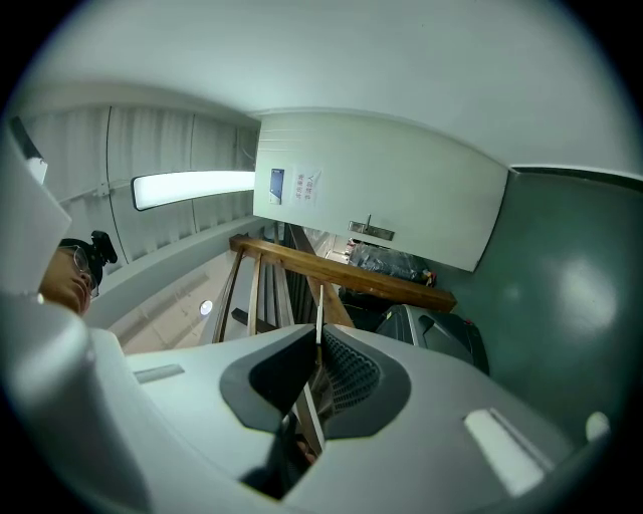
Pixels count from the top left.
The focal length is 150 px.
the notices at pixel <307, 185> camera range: 109 cm
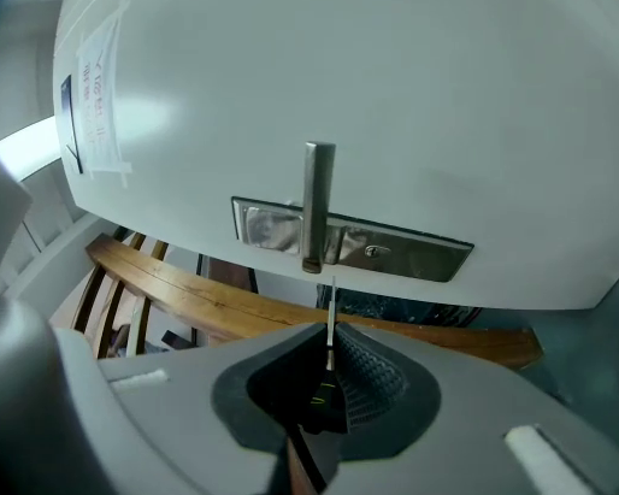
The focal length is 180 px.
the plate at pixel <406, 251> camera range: 22 cm
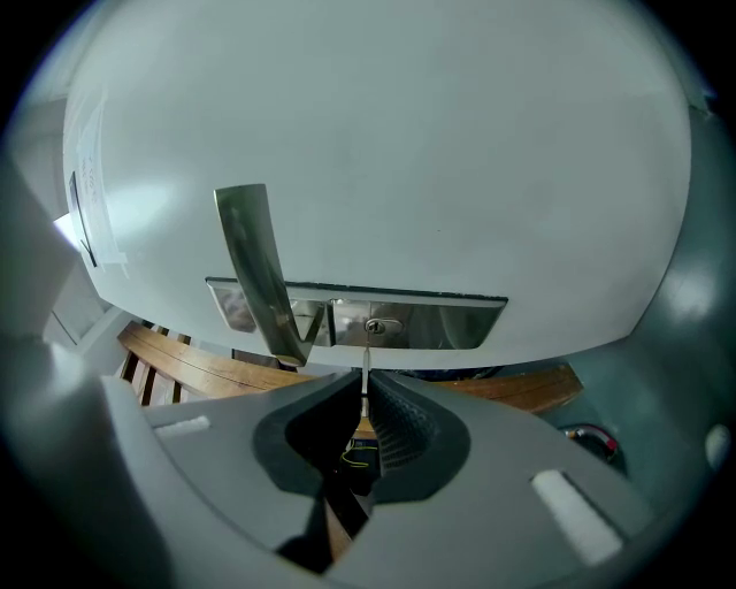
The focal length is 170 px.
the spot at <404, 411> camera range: 7 cm
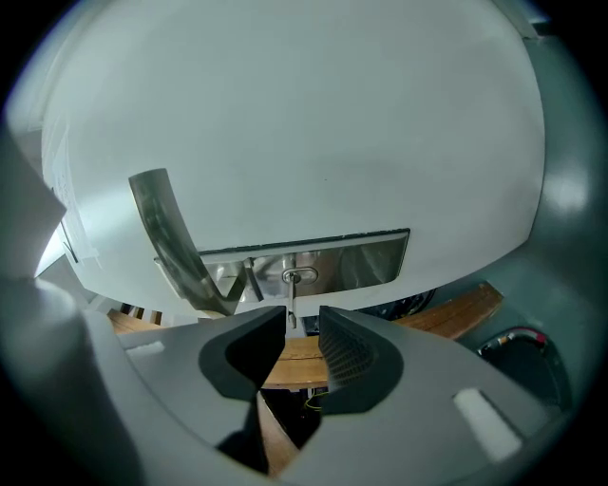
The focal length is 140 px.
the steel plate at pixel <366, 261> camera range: 15 cm
